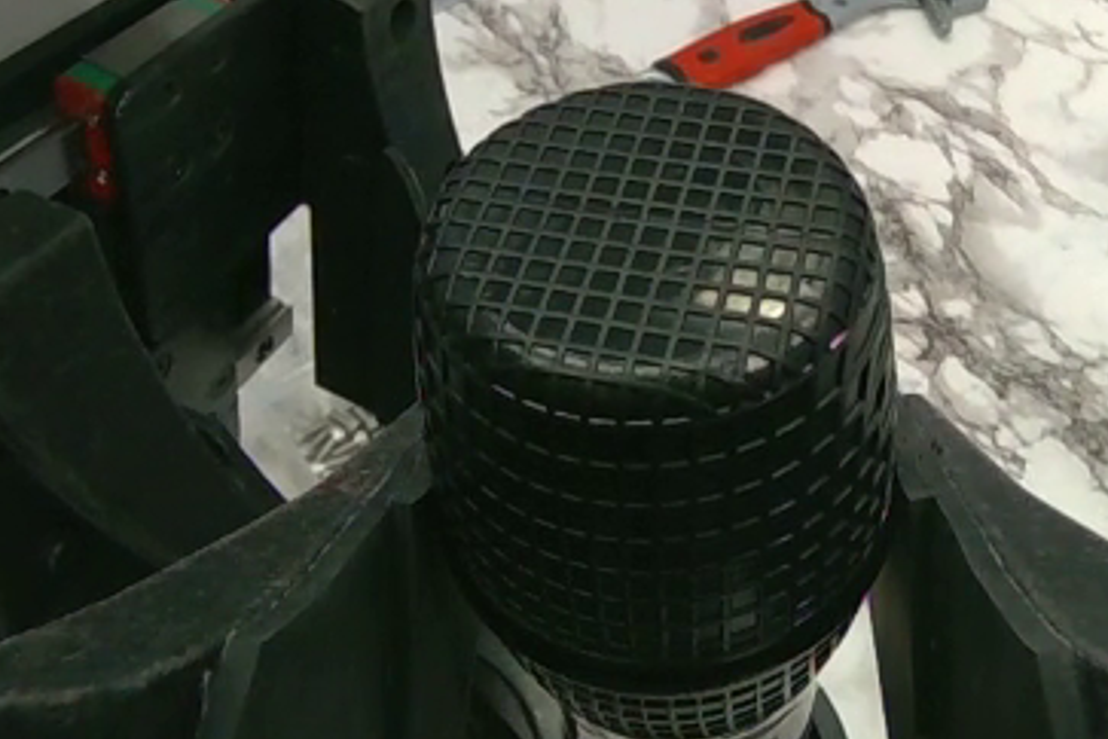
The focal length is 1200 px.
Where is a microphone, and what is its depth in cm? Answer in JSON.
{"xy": [654, 364], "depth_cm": 8.6}
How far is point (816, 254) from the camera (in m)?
0.094
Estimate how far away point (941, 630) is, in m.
0.110
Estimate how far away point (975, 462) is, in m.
0.113
